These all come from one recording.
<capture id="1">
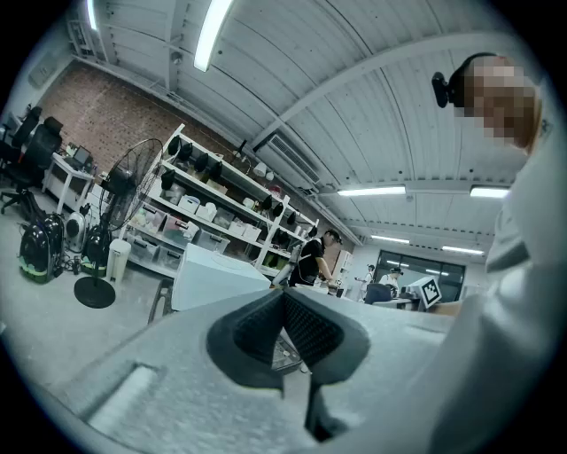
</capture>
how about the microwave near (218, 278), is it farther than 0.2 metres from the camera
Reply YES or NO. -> YES
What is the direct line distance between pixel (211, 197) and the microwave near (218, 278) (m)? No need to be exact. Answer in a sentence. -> As the crow flies, pixel (211, 197) to the microwave near (218, 278) is 2.0 metres.
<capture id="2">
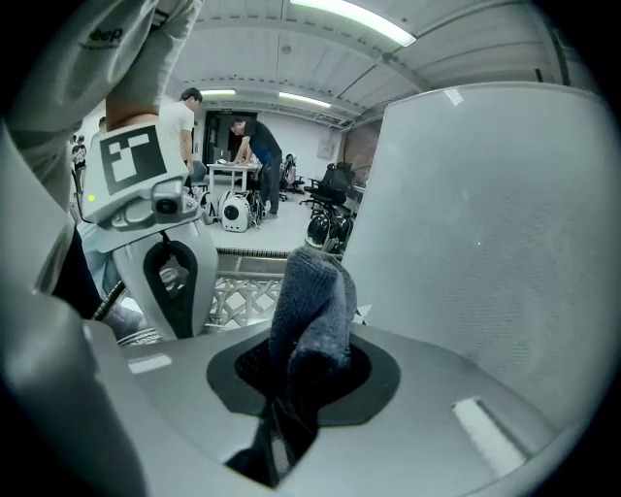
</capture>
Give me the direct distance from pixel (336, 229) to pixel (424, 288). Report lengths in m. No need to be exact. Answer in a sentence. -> Pixel (336, 229) and pixel (424, 288) are 1.6 metres apart.
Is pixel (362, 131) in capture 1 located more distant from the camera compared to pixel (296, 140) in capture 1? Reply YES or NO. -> NO
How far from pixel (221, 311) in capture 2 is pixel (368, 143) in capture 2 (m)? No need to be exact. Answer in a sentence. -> Pixel (368, 143) in capture 2 and pixel (221, 311) in capture 2 sit about 4.3 metres from each other.
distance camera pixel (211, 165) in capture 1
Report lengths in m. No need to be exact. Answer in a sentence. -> From where the picture was taken, pixel (211, 165) in capture 1 is about 1.8 metres away.
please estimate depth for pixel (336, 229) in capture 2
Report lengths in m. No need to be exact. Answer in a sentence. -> The image puts pixel (336, 229) in capture 2 at a depth of 1.6 metres.
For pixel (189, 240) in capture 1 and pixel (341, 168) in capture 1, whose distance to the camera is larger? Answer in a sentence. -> Of pixel (189, 240) in capture 1 and pixel (341, 168) in capture 1, the more remote from the camera is pixel (341, 168) in capture 1.
